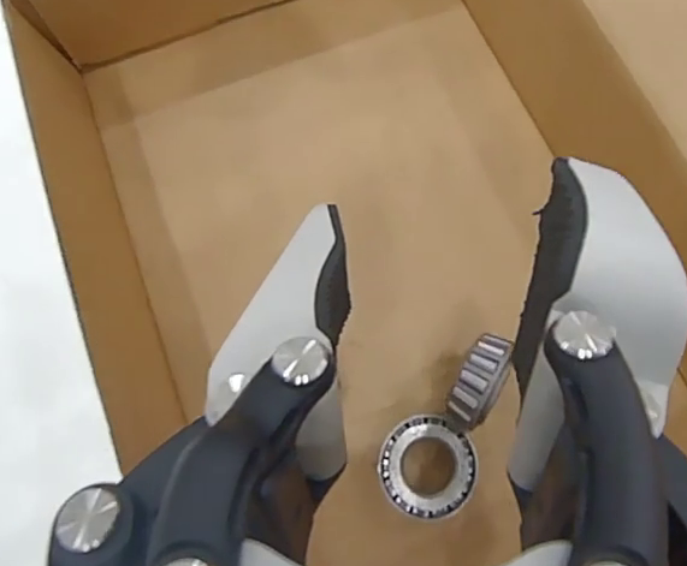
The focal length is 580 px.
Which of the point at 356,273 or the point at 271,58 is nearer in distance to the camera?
the point at 356,273

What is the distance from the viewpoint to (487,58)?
0.273m

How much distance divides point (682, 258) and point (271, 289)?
0.175 meters

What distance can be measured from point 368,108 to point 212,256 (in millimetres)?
100

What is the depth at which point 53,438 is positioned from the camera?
25.6cm

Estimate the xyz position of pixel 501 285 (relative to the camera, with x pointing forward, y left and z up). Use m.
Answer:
(0.248, -0.067, -0.002)

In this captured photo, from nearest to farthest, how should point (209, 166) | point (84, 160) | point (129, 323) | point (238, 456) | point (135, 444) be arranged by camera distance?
1. point (238, 456)
2. point (135, 444)
3. point (129, 323)
4. point (84, 160)
5. point (209, 166)

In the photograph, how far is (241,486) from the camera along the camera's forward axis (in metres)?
0.076

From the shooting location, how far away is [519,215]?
0.254 m

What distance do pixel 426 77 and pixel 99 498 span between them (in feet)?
0.795

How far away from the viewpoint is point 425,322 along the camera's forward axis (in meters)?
0.248

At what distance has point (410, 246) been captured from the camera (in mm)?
256

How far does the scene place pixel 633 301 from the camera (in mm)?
84

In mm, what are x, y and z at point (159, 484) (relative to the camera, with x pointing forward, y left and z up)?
(85, 25, -27)

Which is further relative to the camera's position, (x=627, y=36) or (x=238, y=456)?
(x=627, y=36)

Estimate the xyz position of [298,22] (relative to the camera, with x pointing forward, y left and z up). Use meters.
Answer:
(0.286, 0.025, 0.133)

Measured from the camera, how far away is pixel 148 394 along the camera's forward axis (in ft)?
0.737

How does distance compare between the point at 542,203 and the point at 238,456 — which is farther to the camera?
the point at 542,203

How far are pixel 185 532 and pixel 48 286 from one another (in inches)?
9.12

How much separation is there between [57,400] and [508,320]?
0.627 ft

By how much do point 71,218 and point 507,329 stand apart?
175 millimetres

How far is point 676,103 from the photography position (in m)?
0.193

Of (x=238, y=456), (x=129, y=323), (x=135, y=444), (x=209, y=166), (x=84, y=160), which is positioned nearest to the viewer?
(x=238, y=456)
